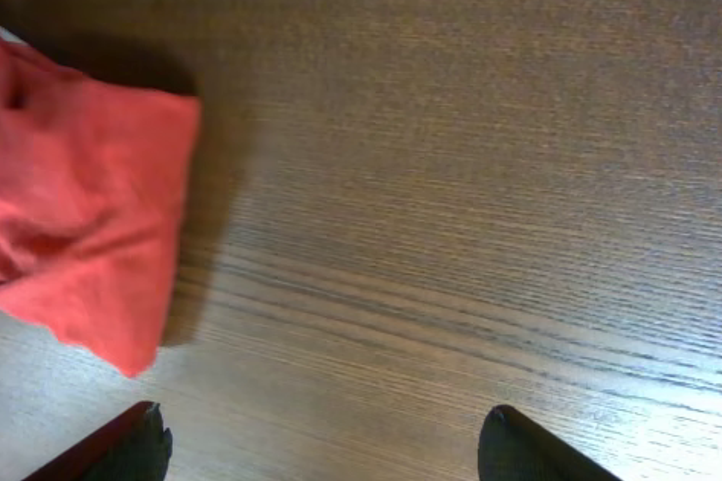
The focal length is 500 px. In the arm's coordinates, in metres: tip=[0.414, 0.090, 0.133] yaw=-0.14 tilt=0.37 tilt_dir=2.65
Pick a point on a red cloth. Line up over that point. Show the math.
Red cloth: at (12, 159)
Where the gripper would land: (432, 237)
Offset right in the picture ~ -0.179 m
Offset up in the picture ~ 0.032 m
Picture right, in the arm's axes = (cos(yaw), sin(yaw)) = (cos(-0.14), sin(-0.14)) = (0.990, -0.140)
Picture up, in the arm's axes = (-sin(yaw), cos(yaw)) = (0.140, 0.990)
Move = offset right * picture right + offset up * picture up = -0.179 * (0.990, -0.140) + 0.032 * (0.140, 0.990) = (-0.173, 0.057) m
Target = tip + move = (0.414, 0.090) + (-0.173, 0.057) = (0.241, 0.147) m
Length of the move = sqrt((-0.173)**2 + 0.057**2) = 0.182 m
Lined up before moving (within 0.02 m)? 0.182 >= 0.02, so no
